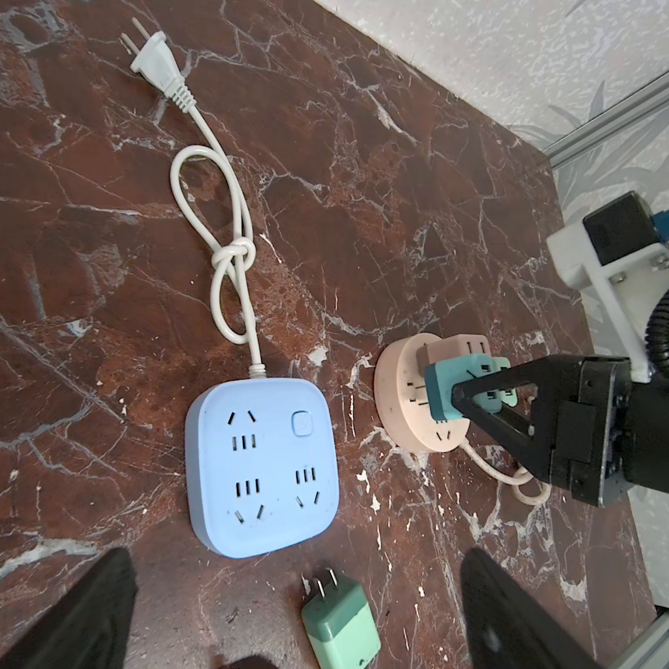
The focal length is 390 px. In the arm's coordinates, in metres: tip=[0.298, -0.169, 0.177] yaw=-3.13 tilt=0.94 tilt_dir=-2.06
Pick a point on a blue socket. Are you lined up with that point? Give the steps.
Blue socket: pixel (260, 467)
Going straight down, the gripper lands at: (137, 525)
Error right in the picture ≈ 0.061 m
Error up in the picture ≈ 0.029 m
Picture right, in the arm's axes = (cos(yaw), sin(yaw)) = (cos(-3.13), sin(-3.13)) = (-1.000, -0.012)
Picture up, in the arm's axes = (-sin(yaw), cos(yaw)) = (0.012, -1.000)
Move = error right × picture right + error up × picture up = 0.061 × (-1.000, -0.012) + 0.029 × (0.012, -1.000) = (-0.061, -0.030) m
New position = tip + move = (0.298, -0.169) + (-0.061, -0.030) = (0.237, -0.199) m
Length of the move = √((-0.061)² + (-0.030)²) = 0.068 m
Lined up (within 0.02 m)? 0.068 ≥ 0.02, so no
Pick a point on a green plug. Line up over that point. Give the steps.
Green plug: pixel (339, 631)
Going straight down, the gripper lands at: (137, 525)
Error right in the picture ≈ 0.125 m
Error up in the picture ≈ -0.063 m
Picture right, in the arm's axes = (cos(yaw), sin(yaw)) = (cos(-3.13), sin(-3.13)) = (-1.000, -0.012)
Picture up, in the arm's axes = (-sin(yaw), cos(yaw)) = (0.012, -1.000)
Move = error right × picture right + error up × picture up = 0.125 × (-1.000, -0.012) + (-0.063) × (0.012, -1.000) = (-0.126, 0.061) m
New position = tip + move = (0.298, -0.169) + (-0.126, 0.061) = (0.172, -0.108) m
Length of the move = √((-0.126)² + 0.061²) = 0.140 m
Lined up before the move (within 0.02 m)? 0.140 ≥ 0.02, so no
